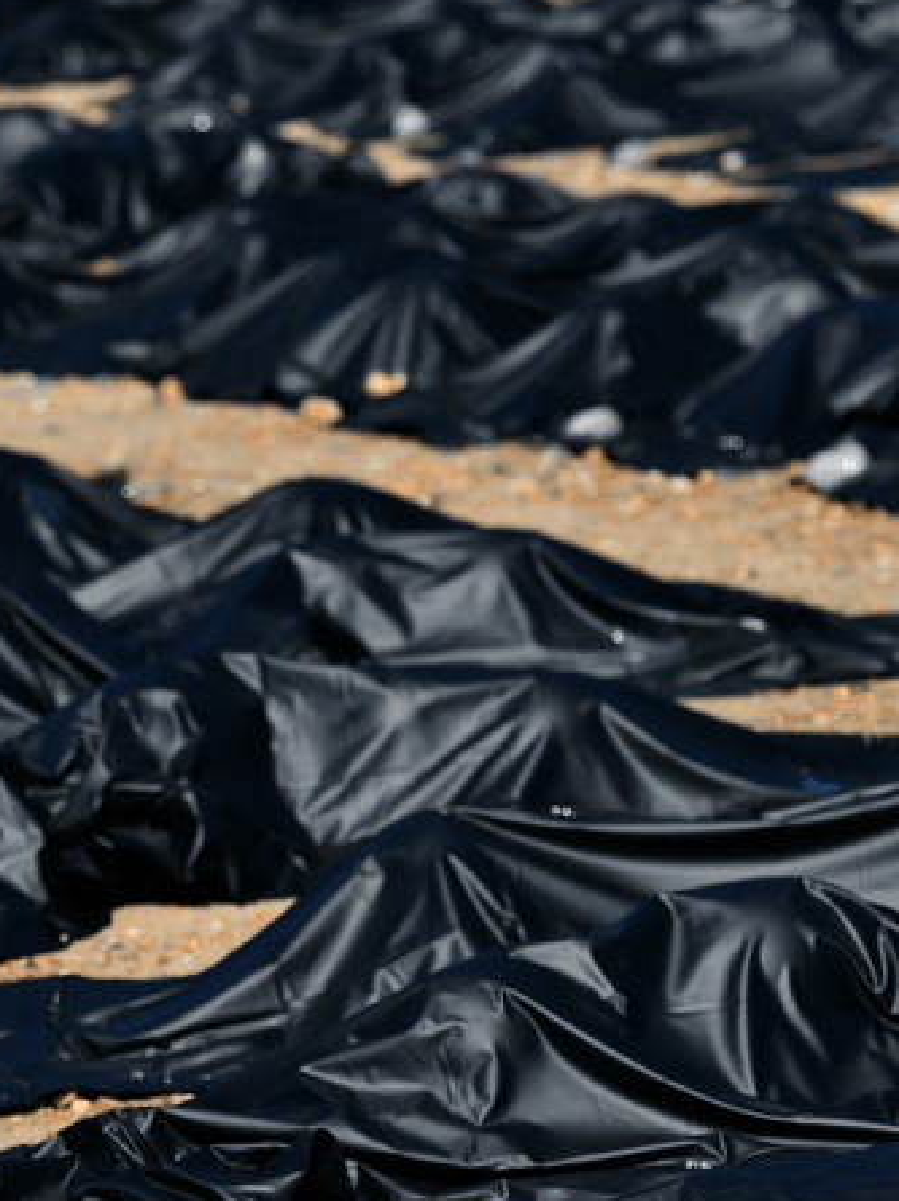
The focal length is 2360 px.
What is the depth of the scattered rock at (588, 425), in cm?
1307.8
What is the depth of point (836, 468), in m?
11.969
